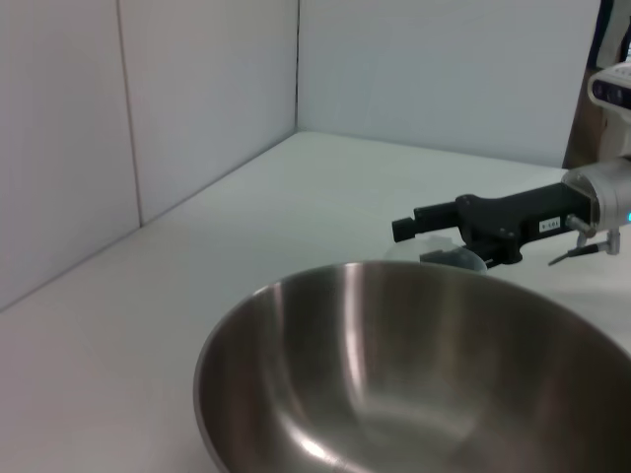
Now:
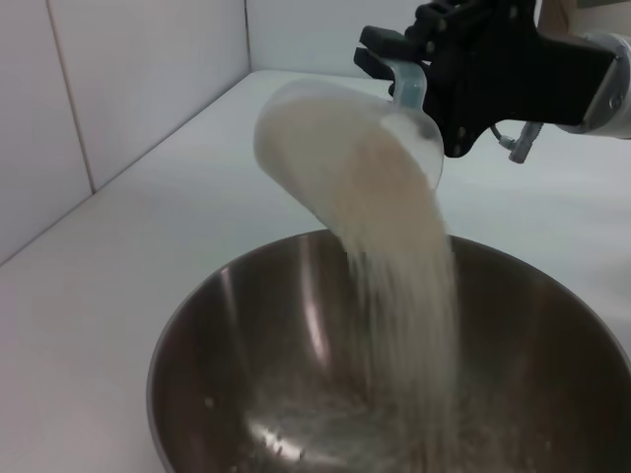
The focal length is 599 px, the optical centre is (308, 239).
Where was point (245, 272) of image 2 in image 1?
[294, 288]
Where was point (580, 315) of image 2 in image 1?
[612, 352]
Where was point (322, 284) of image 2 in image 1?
[364, 310]
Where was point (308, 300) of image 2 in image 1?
[349, 325]
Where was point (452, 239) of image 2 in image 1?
[490, 278]
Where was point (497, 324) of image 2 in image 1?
[530, 361]
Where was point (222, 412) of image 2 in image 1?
[263, 417]
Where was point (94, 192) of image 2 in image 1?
[141, 225]
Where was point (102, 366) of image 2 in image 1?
[146, 374]
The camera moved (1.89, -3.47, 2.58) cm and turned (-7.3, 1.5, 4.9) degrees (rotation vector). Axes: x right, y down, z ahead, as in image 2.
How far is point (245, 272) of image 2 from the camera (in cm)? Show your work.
Match in image 1: (294, 288)
Lens distortion: small
Without the rotation = (294, 288) rotated by (7.3, -1.5, -4.9) degrees = (279, 213)
Disparity in y = 213 - 272 = -59 px
Pixels from centre = 213 - 239 = -26 px
Depth = (focal length × move down - pixels from centre × move ahead) / disparity = (599 × (-3.47) - (-26) × 2.58) / (-59) = (-2078.53 - (-67.08)) / (-59) = -2011.45 / (-59) = 34.1 cm
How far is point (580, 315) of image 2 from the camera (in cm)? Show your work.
Match in image 1: (612, 352)
Lens distortion: small
Without the rotation = (612, 352) rotated by (7.3, -1.5, -4.9) degrees = (594, 249)
Disparity in y = 249 - 315 = -66 px
Pixels from centre = 249 - 239 = 10 px
Depth = (focal length × move down - pixels from centre × move ahead) / disparity = (599 × (-3.47) - 10 × 2.58) / (-66) = (-2078.53 - 25.8) / (-66) = -2104.33 / (-66) = 31.9 cm
